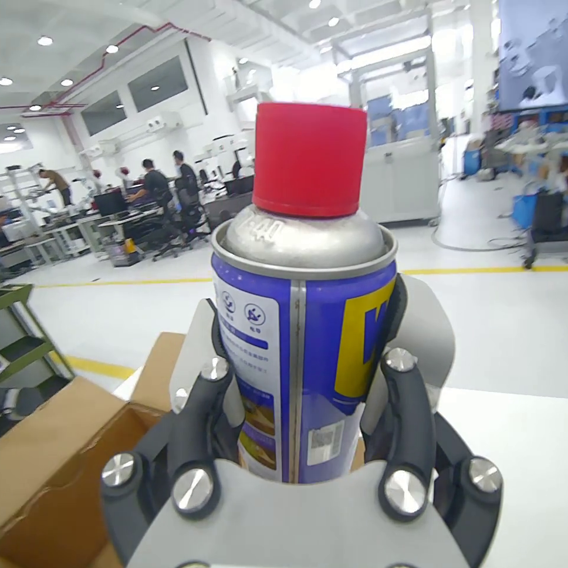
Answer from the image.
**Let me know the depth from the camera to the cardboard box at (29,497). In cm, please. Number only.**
31.0

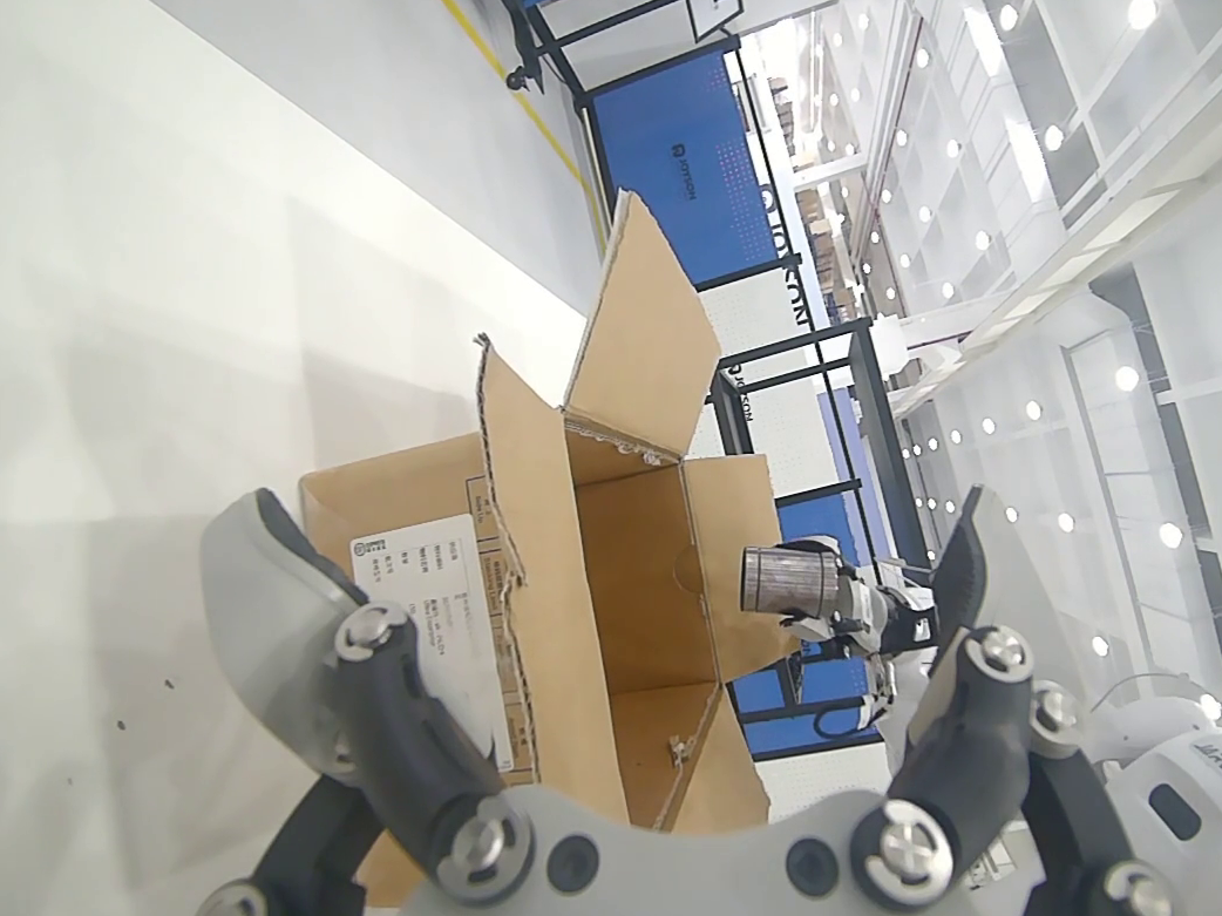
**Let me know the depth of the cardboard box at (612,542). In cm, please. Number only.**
58.2

